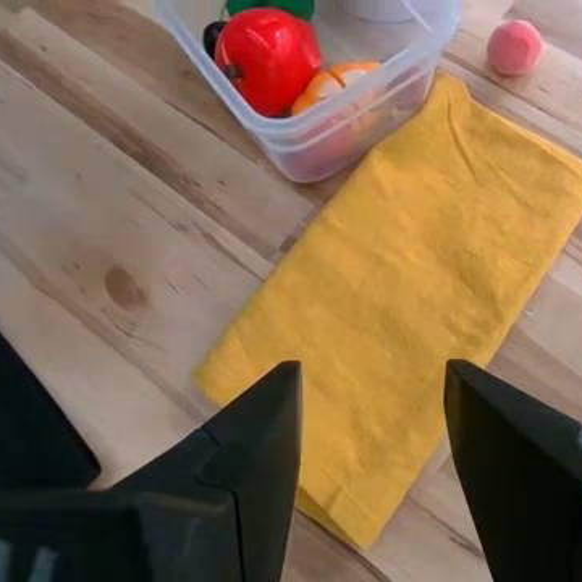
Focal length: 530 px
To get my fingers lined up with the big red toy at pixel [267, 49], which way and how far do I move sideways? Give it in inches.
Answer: Close to 1.8 inches to the left.
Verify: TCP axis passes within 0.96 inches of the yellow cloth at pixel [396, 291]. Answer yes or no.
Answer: no
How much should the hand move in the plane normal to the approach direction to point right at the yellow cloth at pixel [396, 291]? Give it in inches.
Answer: Go 1.0 inches to the right and 1.7 inches down.
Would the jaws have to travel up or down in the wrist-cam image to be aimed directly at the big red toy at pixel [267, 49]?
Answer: Up, in the camera frame.
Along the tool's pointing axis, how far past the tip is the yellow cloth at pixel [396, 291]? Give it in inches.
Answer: 6.7 inches.
